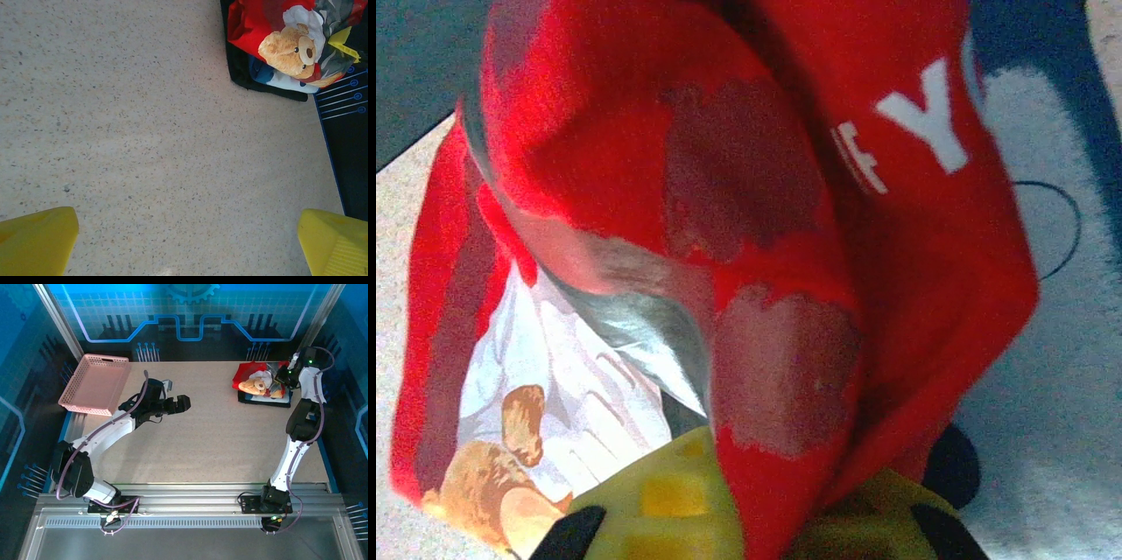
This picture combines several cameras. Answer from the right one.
the spot at pixel (671, 500) depth estimate = 6.8 centimeters
the spot at pixel (1034, 203) depth from viewpoint = 13.6 centimeters
closer to viewer the spot at pixel (1095, 360) vs the spot at pixel (396, 217) = The spot at pixel (1095, 360)
